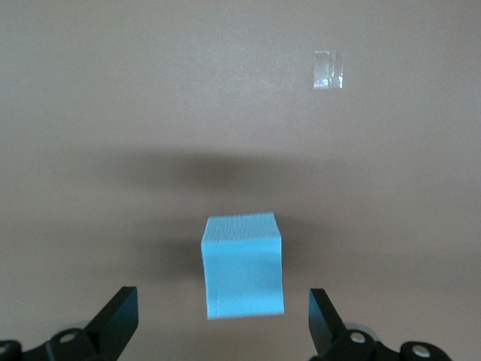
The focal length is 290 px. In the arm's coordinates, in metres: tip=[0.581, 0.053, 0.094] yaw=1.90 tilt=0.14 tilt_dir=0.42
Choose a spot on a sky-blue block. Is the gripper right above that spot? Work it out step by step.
Sky-blue block: at (241, 246)
Spot straight below the gripper: (227, 254)
Error right in the image ≈ 0.010 m
Error up in the image ≈ 0.006 m
Image right, in the arm's axes = (cos(yaw), sin(yaw)) = (cos(1.90), sin(1.90)) = (-0.323, 0.946)
Image up, in the arm's axes = (-sin(yaw), cos(yaw)) = (-0.946, -0.323)
Move = error right * image right + error up * image up = 0.010 * (-0.323, 0.946) + 0.006 * (-0.946, -0.323) = (-0.009, 0.008) m
New position = tip + move = (0.581, 0.053) + (-0.009, 0.008) = (0.572, 0.061) m
Distance to move = sqrt((-0.009)^2 + 0.008^2) = 0.012 m
Lined up (within 0.02 m)? 0.012 < 0.02, so yes
